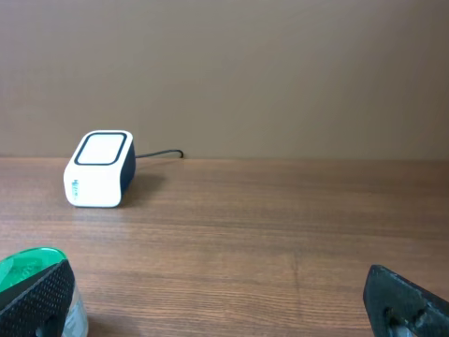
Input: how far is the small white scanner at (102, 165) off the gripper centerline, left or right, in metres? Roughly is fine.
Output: Around 0.18 metres left.
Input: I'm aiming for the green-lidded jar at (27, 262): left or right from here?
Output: Left, that's it.
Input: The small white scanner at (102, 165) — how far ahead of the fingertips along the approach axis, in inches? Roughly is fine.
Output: Still 14 inches.
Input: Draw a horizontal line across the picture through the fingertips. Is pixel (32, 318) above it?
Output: No.
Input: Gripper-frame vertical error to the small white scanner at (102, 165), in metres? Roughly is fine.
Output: Move 0.12 metres down.
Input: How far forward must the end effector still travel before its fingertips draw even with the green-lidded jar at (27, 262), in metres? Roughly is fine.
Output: 0.12 metres in the pointing direction.
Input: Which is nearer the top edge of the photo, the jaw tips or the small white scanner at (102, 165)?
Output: The small white scanner at (102, 165) is nearer the top of the photo than the jaw tips.
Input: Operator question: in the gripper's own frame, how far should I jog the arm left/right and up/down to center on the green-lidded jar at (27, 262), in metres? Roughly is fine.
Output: The gripper should go 0.16 metres left and 0.10 metres down.
